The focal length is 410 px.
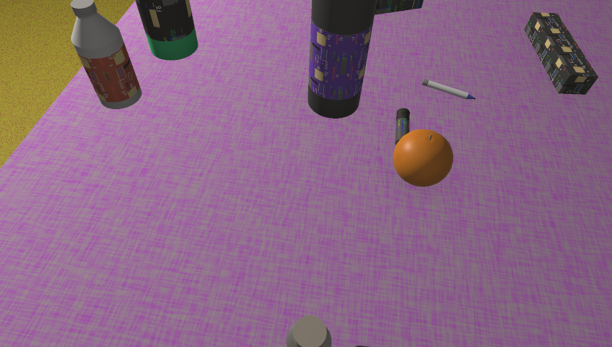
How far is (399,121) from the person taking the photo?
649mm

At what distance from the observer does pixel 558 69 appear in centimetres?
73.3

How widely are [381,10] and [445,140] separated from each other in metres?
0.432

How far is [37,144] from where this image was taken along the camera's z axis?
623 mm

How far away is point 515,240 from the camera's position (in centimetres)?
54.4

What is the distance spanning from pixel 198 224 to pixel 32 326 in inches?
8.28

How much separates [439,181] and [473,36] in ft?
1.400

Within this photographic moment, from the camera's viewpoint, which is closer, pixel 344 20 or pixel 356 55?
pixel 344 20

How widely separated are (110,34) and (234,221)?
326 millimetres

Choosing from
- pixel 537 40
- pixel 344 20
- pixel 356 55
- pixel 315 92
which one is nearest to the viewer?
pixel 344 20

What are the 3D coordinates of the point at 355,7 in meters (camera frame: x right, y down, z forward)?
(0.063, -0.211, 0.525)

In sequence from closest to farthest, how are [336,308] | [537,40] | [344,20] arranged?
1. [336,308]
2. [344,20]
3. [537,40]

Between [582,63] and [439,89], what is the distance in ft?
0.832

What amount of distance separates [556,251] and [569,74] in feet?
1.120

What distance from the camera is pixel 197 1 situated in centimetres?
88.5

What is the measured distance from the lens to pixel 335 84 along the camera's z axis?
2.036 feet

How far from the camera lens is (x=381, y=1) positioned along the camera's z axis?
85.1 cm

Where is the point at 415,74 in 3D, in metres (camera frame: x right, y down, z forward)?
(0.200, -0.180, 0.753)

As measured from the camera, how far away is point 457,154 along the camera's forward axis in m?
0.636

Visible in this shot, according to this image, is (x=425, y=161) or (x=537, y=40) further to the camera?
(x=537, y=40)

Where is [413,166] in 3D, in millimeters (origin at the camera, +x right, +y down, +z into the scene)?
(142, -9, 547)

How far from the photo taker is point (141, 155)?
0.615 m

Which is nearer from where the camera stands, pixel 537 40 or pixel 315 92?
pixel 315 92
